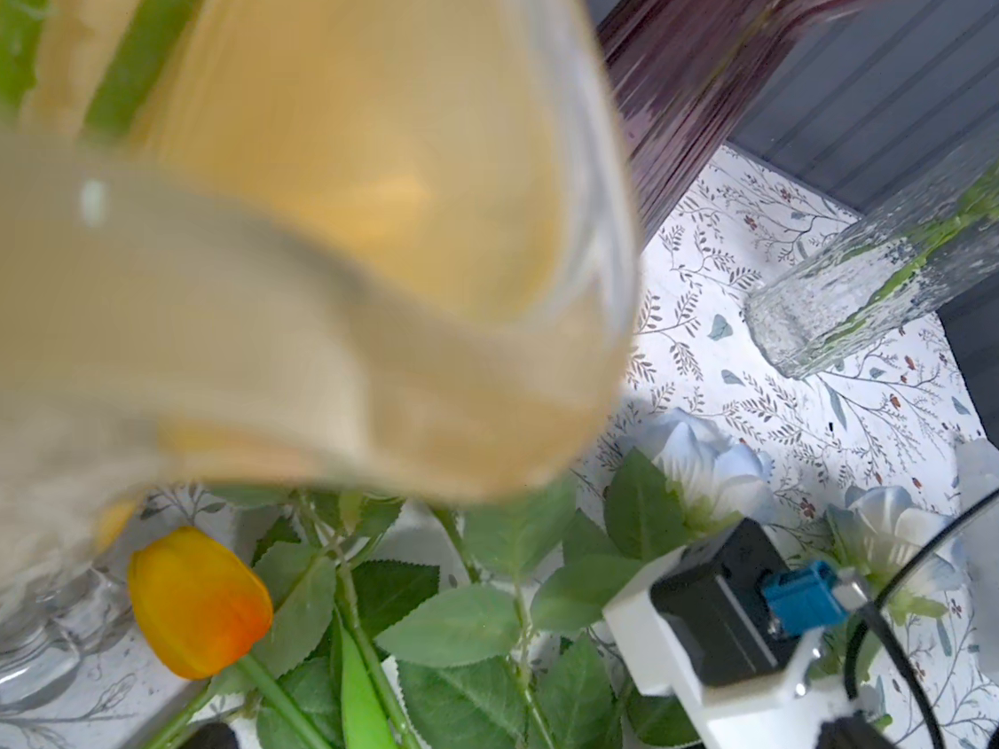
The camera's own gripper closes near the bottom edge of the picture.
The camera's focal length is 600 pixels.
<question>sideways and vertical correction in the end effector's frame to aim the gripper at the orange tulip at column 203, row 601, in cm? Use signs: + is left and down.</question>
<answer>9.6, 4.0</answer>
